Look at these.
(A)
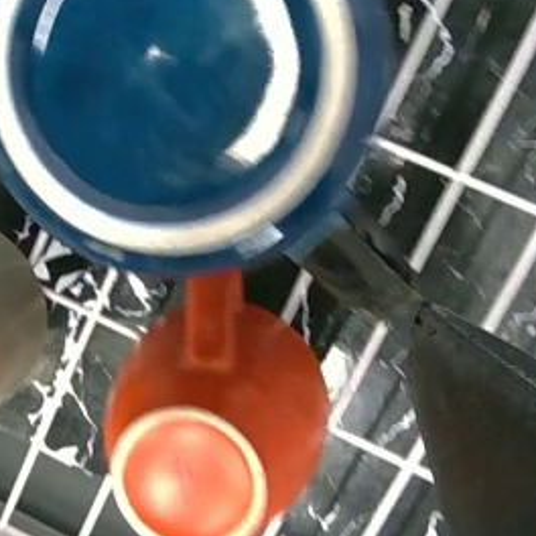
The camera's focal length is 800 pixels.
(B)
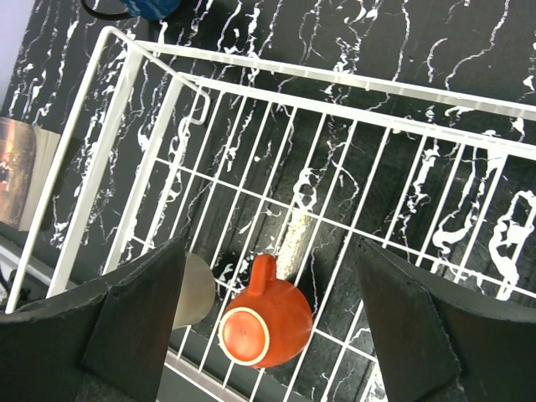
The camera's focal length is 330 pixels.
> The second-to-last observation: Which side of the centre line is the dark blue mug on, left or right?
left
